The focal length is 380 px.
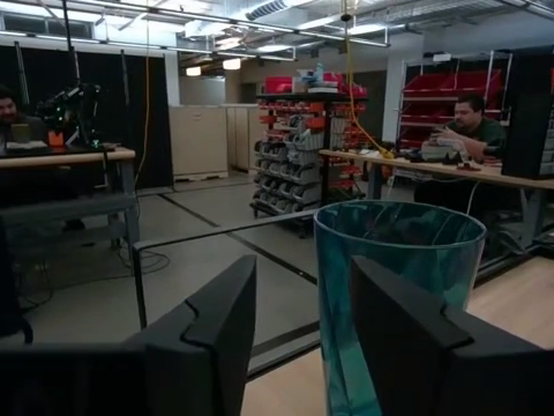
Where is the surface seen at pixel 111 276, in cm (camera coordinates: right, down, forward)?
(-105.0, 43.5, 235.2)

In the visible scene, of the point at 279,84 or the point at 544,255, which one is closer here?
the point at 544,255

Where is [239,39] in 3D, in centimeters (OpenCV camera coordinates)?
(-47.1, -210.3, 467.8)

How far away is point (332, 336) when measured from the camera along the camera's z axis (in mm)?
210

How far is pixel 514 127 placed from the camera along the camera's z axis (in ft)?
5.597

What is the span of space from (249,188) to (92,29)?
2.644 m

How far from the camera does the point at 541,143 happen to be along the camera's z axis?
1.613 meters

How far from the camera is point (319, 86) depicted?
281.8cm

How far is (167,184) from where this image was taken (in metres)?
4.254

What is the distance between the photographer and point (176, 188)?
4.418 metres

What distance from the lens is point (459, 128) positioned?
2536mm

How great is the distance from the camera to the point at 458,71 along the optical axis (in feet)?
12.245

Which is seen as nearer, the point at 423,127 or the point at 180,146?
the point at 423,127

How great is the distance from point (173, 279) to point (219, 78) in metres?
3.258

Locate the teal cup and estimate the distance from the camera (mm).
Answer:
(423,265), 169 mm

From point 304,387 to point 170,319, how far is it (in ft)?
0.839

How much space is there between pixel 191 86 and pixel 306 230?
9.050 ft

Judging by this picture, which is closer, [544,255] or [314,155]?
[544,255]
